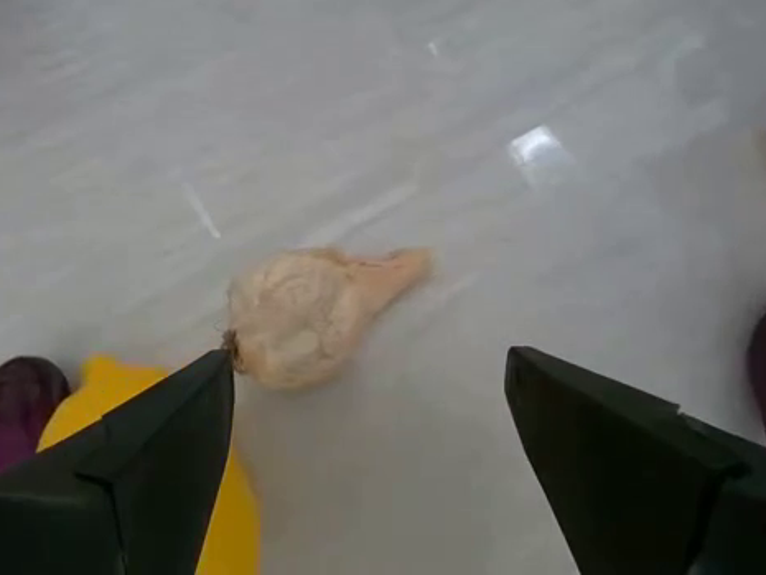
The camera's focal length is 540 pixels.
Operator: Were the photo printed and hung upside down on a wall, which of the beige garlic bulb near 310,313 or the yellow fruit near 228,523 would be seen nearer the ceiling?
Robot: The yellow fruit.
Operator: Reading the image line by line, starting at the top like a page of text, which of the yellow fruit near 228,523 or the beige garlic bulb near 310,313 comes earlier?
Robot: The beige garlic bulb.
